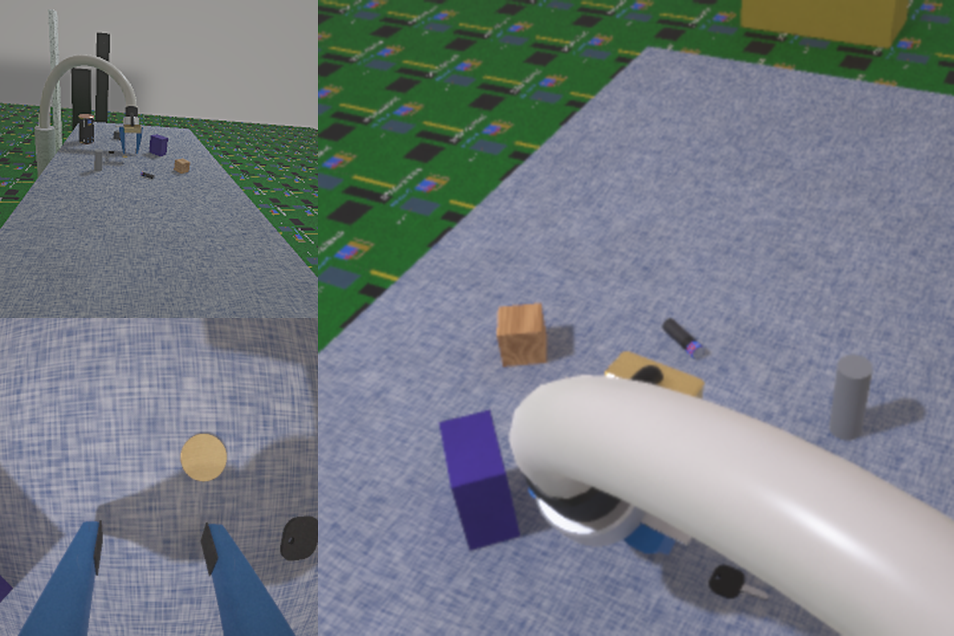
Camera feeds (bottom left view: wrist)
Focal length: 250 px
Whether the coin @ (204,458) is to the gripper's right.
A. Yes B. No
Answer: A
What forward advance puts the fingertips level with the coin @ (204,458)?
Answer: 1.5 centimeters
